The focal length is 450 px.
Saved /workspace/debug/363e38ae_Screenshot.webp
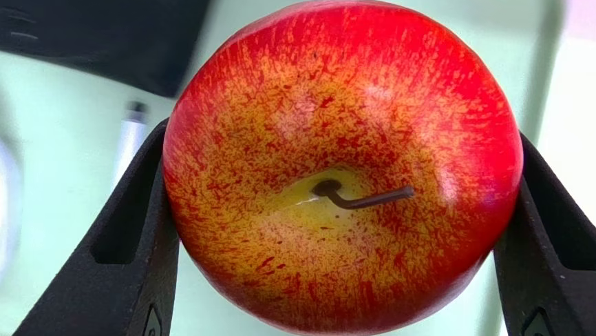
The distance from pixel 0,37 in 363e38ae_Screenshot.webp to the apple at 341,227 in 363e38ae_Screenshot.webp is 22.8 centimetres.
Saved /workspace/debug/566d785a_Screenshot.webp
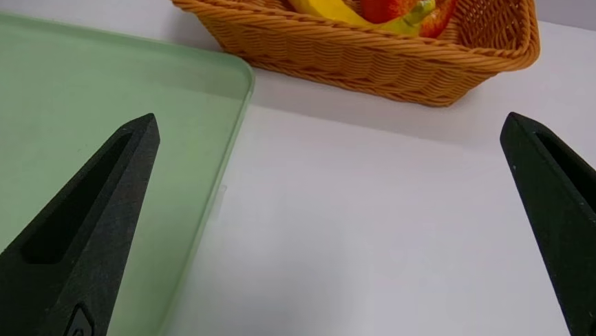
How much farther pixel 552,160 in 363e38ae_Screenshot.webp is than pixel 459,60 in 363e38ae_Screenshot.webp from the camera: 16.5 centimetres.
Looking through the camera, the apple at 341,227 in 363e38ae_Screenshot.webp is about 8.6 centimetres away.
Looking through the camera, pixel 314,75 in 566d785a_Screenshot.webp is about 41.0 centimetres away.
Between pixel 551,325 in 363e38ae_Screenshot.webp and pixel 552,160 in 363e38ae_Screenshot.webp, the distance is 19.8 centimetres.
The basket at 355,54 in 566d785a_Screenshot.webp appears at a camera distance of 35.6 centimetres.
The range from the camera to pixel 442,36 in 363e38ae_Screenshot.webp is 8.0 centimetres.
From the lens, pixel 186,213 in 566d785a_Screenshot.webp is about 32.7 centimetres away.
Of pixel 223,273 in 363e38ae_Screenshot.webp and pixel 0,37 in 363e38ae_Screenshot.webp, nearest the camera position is pixel 223,273 in 363e38ae_Screenshot.webp.
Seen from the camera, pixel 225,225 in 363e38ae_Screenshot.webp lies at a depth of 8.6 centimetres.
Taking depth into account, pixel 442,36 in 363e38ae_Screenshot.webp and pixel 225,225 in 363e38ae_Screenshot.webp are 5.4 centimetres apart.
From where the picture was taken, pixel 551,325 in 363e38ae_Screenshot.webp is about 7.5 centimetres away.
